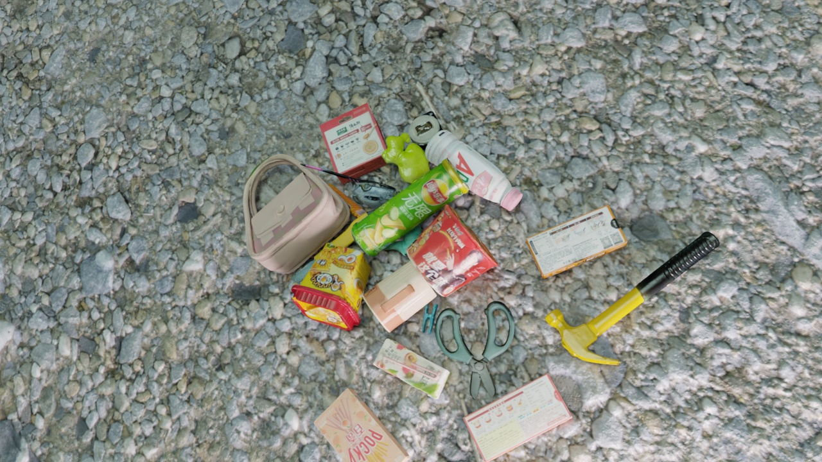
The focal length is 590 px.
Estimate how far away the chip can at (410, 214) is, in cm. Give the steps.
Edges: (356, 243), (458, 174)
True size across the view ≈ 22.1 cm
Size in pixels = √((458 − 356)² + (243 − 174)²) = 123 px
Distance from the camera = focal length × true size / size in pixels = 590 × 22.1 / 123 = 106.0 cm
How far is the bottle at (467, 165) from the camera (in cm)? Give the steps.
Edges: (429, 140), (518, 204)
True size across the view ≈ 20.2 cm
Size in pixels = √((518 − 429)² + (204 − 140)²) = 110 px
Distance from the camera = focal length × true size / size in pixels = 590 × 20.2 / 110 = 108.3 cm
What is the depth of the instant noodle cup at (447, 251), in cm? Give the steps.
Edges: (444, 206), (492, 268)
True size across the view ≈ 13.4 cm
Size in pixels = √((492 − 444)² + (268 − 206)²) = 78 px
Distance from the camera = focal length × true size / size in pixels = 590 × 13.4 / 78 = 101.4 cm
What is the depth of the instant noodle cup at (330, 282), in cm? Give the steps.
Edges: (341, 246), (325, 324)
True size across the view ≈ 14.3 cm
Size in pixels = √((341 − 325)² + (324 − 246)²) = 80 px
Distance from the camera = focal length × true size / size in pixels = 590 × 14.3 / 80 = 105.5 cm
